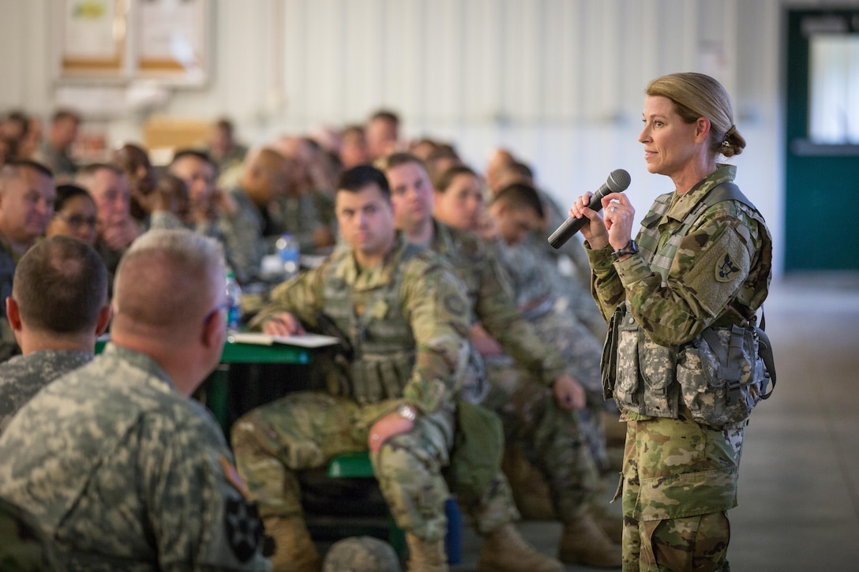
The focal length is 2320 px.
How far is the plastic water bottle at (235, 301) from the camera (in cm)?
874.2
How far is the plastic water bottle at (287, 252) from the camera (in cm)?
1322.7
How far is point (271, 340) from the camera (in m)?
7.902
